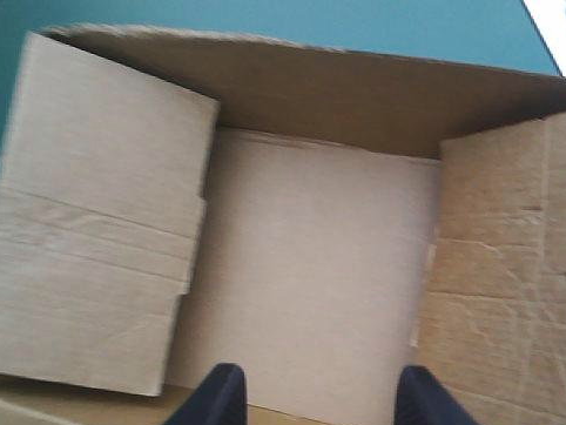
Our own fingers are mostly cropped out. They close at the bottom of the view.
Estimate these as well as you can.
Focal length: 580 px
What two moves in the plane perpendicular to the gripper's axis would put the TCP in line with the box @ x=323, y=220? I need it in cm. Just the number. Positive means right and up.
[0.4, -3.8]
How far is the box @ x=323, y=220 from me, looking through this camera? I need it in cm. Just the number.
37.3
